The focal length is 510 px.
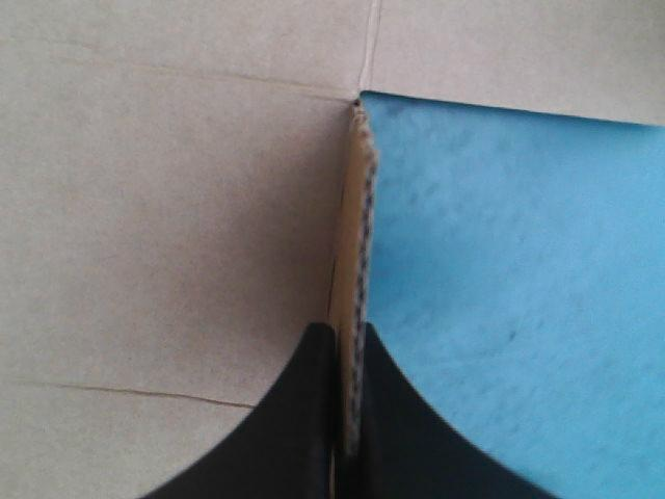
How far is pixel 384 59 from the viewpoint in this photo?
0.152 m

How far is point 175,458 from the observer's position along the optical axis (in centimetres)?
16.9

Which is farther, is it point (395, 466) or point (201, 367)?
point (201, 367)

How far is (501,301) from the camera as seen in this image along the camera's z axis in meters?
0.167

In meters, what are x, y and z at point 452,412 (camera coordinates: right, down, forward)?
(0.041, 0.063, 0.173)

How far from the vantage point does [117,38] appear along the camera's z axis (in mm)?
148

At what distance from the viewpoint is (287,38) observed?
5.91 inches

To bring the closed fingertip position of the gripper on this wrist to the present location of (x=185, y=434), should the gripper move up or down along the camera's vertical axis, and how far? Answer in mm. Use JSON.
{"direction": "down", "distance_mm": 36}

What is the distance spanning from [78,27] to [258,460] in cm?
13.3

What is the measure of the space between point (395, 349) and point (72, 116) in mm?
121

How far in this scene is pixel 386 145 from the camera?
0.156 m

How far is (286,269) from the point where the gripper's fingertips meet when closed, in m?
0.046

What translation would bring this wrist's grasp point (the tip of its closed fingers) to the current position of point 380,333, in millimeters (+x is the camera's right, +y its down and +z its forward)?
(15, 3, 44)

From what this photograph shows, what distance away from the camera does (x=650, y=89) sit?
15.9cm

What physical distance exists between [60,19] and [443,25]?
10.9 centimetres

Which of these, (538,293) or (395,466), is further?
(538,293)

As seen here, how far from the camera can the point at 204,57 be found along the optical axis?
0.150 meters

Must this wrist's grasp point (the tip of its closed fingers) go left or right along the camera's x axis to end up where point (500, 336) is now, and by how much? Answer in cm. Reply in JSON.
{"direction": "right", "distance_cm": 5.4}

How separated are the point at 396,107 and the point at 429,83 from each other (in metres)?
0.012

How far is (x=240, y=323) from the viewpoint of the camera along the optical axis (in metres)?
0.164

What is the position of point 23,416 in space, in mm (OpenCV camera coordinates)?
(-97, 60, 163)

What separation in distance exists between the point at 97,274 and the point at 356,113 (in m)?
0.093

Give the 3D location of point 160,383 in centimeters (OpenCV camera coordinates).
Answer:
(-5.4, 5.0, 16.5)
